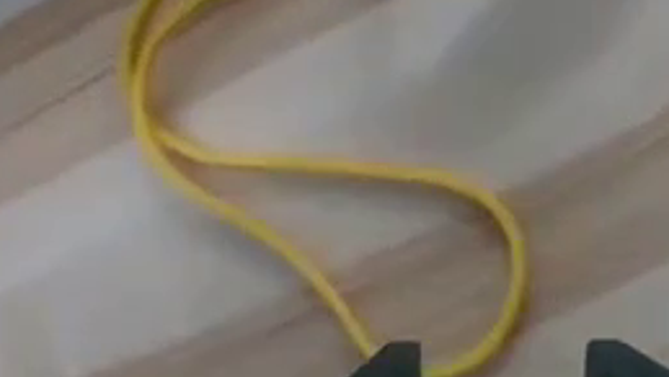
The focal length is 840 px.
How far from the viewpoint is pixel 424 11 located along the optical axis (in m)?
0.136

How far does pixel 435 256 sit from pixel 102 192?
0.057m

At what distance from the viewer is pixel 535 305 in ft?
0.399

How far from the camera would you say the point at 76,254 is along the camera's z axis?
0.143 meters

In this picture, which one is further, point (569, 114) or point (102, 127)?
point (102, 127)

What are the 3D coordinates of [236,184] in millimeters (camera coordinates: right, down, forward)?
(-15, 0, 138)

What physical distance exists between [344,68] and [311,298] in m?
0.037

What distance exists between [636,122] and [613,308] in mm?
28

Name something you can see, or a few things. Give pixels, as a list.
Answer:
- yellow rubber band (342, 169)

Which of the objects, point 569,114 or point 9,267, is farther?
point 9,267

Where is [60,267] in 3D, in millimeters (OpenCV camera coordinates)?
(-45, 13, 144)

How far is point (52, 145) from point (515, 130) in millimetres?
78

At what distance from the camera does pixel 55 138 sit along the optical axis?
0.489 feet

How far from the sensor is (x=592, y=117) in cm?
12.5

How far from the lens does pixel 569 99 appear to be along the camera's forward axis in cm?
12.6

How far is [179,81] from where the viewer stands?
0.145 meters

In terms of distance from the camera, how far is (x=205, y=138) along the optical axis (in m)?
0.142

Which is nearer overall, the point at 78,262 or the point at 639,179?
the point at 639,179
